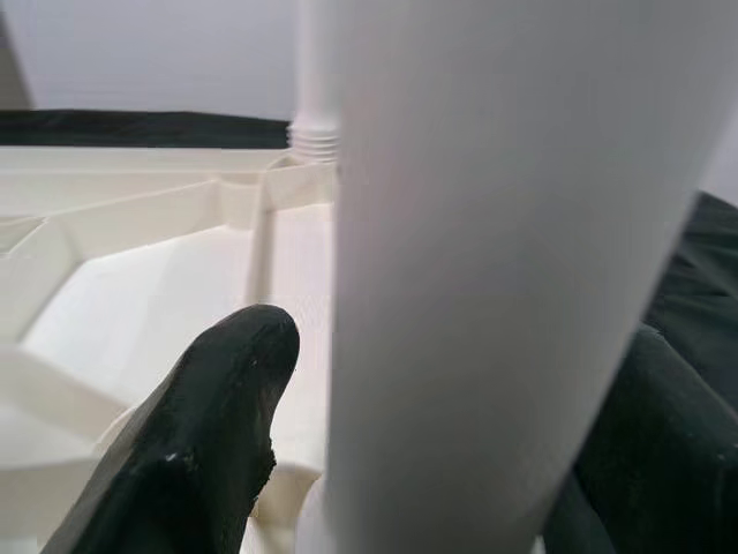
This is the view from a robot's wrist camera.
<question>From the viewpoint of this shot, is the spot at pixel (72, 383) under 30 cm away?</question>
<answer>Yes</answer>
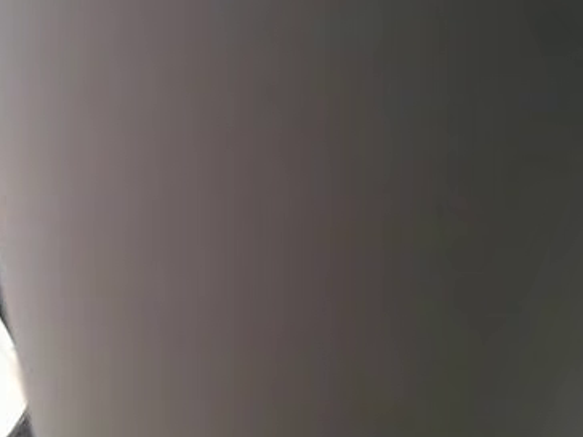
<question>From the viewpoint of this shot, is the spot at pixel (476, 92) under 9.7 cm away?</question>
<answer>Yes</answer>
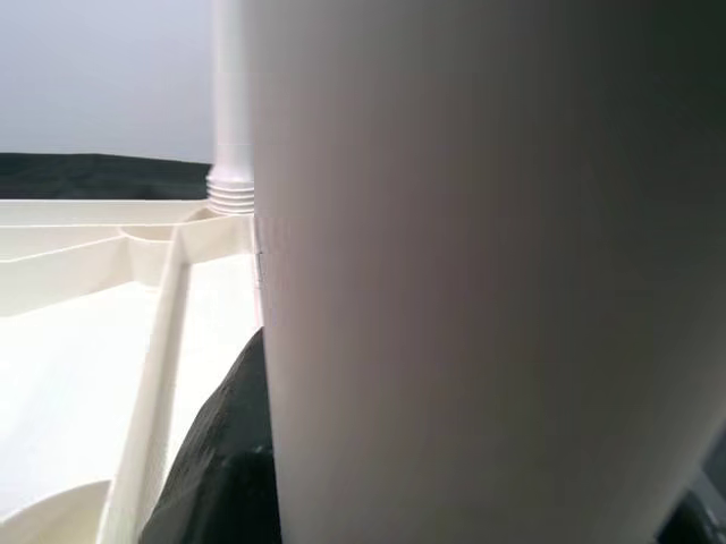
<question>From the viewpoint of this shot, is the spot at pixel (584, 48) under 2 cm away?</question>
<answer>No</answer>
